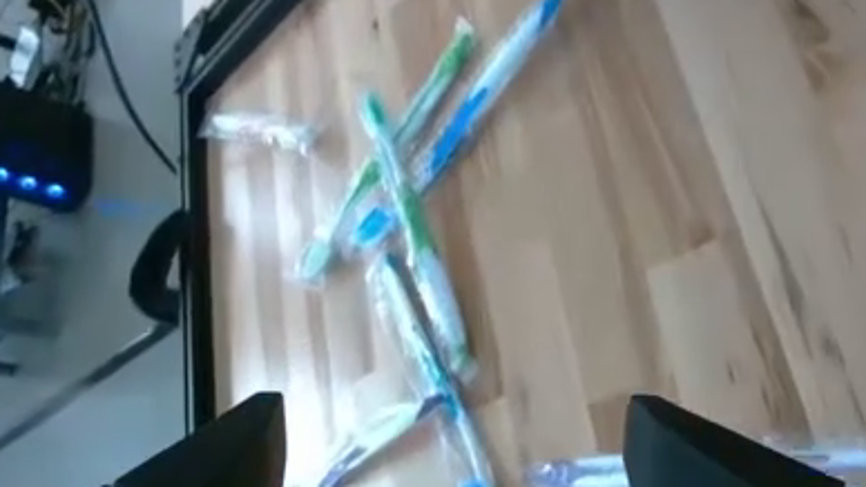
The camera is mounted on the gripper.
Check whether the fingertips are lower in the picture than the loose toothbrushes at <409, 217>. yep
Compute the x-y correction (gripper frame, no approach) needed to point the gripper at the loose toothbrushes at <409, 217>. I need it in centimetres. left 0.7 cm / down 3.6 cm
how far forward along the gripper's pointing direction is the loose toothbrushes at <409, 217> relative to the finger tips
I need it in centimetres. 31.8 cm
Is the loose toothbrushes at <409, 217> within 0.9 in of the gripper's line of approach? nope
